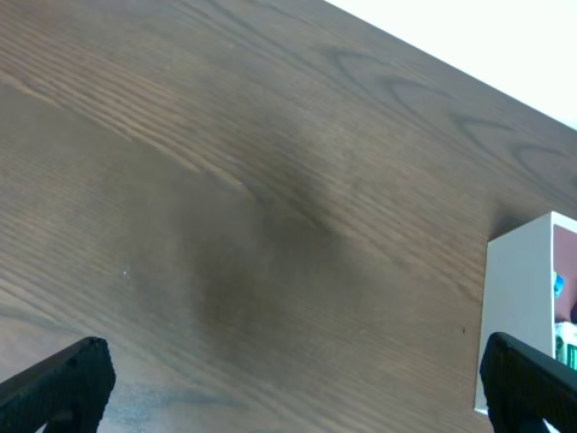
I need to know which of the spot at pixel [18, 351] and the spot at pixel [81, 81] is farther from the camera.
The spot at pixel [81, 81].

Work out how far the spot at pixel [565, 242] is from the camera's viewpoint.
41 cm.

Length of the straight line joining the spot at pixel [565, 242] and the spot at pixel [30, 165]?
54 cm.

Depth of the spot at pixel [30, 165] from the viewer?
36 cm.

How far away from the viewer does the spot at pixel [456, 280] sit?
43 cm.

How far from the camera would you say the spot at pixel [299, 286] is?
38 cm.

